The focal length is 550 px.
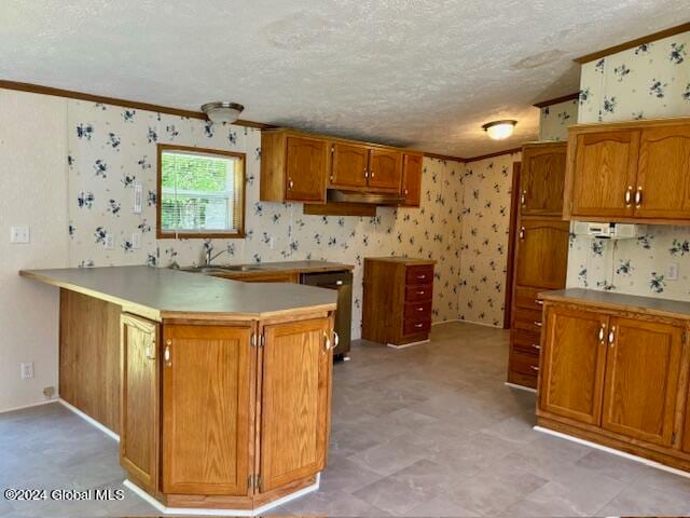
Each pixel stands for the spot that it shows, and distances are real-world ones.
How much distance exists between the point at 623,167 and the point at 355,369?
108 inches

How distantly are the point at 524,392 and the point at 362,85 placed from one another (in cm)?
279

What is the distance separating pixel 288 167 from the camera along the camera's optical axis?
4883 millimetres

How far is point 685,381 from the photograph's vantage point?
121 inches

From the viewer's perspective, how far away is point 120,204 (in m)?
4.14

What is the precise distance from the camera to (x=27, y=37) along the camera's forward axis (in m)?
2.94

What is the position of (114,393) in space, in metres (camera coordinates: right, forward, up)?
(-1.37, 3.26, -0.80)

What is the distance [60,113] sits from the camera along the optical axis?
148 inches

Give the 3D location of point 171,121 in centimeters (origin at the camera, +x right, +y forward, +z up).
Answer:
(-138, 438, 110)

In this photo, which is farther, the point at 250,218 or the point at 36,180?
the point at 250,218

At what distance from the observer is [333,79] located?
4000mm

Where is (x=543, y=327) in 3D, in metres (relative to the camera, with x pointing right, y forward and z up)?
(1.34, 3.68, -0.46)

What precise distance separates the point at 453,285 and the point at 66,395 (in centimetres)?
509

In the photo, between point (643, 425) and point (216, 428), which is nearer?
point (216, 428)

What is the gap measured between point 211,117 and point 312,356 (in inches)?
93.9

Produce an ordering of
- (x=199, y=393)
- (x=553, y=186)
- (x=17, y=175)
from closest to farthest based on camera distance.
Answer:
(x=199, y=393)
(x=17, y=175)
(x=553, y=186)

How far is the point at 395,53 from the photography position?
141 inches

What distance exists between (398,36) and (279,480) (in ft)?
8.48

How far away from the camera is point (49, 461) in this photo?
2971 mm

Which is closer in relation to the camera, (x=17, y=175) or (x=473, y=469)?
(x=473, y=469)

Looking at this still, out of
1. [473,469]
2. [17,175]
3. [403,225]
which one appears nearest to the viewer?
[473,469]

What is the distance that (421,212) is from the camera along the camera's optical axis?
687 cm

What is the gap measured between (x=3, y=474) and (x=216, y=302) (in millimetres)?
1453
